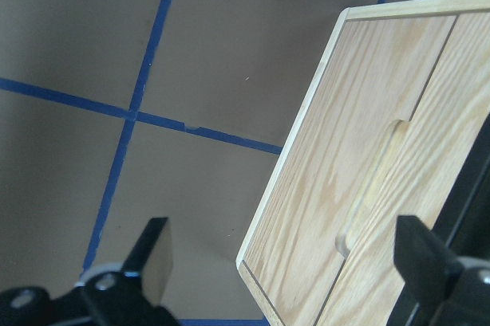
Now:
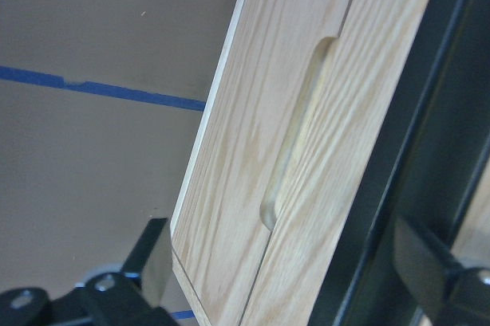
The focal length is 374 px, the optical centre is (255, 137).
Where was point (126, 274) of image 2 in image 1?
on the gripper
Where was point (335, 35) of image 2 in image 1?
[406, 119]
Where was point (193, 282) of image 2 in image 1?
[267, 293]
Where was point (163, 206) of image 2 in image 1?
[239, 228]
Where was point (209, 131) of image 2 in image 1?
[286, 172]
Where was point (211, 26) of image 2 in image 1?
[294, 89]
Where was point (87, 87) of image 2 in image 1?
[199, 131]
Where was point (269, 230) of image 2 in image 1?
[343, 257]
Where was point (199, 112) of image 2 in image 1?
[276, 155]
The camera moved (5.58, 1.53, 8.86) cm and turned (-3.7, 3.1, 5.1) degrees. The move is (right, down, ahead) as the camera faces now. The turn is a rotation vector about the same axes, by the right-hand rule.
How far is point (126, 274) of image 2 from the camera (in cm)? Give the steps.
Same point in image 1: it moves with the camera, so can't triangulate
Estimated depth ≈ 10.7 cm
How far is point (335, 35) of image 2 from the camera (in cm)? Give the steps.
Same point in image 1: (406, 119)
Lens distortion: small
With the camera's turn undone = (406, 119) rotated by (3.7, -3.1, -5.1) degrees = (381, 83)
Shift in y = 83 - 35 = 48 px
Pixels from centre = 83 - 137 = -54 px
Depth = (focal length × move down - pixels from centre × move ahead) / shift = (374 × 1.53 - (-54) × 8.86) / 48 = (572.22 - (-478.44)) / 48 = 1050.66 / 48 = 21.9 cm
